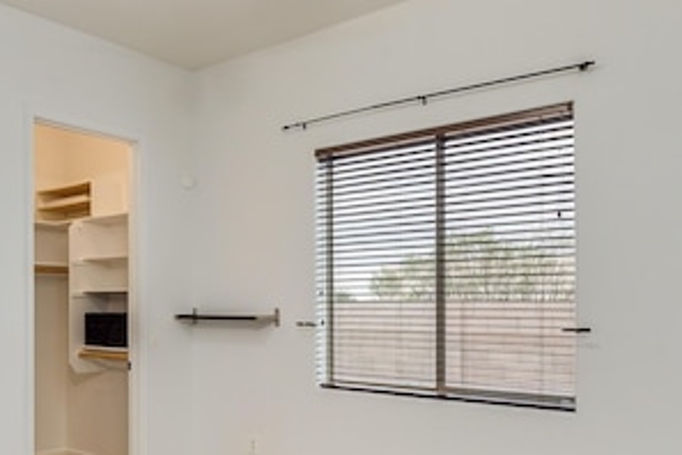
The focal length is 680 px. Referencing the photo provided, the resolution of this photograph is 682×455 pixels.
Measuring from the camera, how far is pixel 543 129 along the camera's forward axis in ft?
11.0

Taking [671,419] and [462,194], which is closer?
[671,419]

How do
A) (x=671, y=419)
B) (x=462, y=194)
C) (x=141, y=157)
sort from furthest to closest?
(x=141, y=157) → (x=462, y=194) → (x=671, y=419)

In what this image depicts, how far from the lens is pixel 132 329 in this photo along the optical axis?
13.5 feet

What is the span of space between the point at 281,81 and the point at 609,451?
2.65 meters

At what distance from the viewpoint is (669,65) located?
309 cm

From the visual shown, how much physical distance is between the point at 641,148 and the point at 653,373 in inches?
36.6

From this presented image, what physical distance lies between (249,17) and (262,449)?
8.19 ft

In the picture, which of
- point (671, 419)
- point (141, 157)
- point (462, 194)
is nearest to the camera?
point (671, 419)

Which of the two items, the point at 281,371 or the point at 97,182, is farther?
the point at 97,182

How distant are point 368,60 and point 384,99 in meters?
0.26

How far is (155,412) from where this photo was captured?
4.10 m

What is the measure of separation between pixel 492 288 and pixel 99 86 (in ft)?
8.15

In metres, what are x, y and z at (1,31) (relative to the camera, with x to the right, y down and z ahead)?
(-1.78, -1.03, 3.45)

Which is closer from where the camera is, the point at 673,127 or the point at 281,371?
the point at 673,127

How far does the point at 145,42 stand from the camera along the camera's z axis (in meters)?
4.07

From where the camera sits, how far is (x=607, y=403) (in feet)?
10.00

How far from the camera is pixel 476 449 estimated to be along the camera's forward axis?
131 inches

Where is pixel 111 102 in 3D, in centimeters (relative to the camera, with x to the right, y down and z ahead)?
(-139, -75, 402)

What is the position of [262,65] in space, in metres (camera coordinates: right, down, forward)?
(-0.51, -0.98, 4.31)

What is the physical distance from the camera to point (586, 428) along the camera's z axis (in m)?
3.08

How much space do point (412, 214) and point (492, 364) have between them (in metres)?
0.86

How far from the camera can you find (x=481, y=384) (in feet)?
11.1
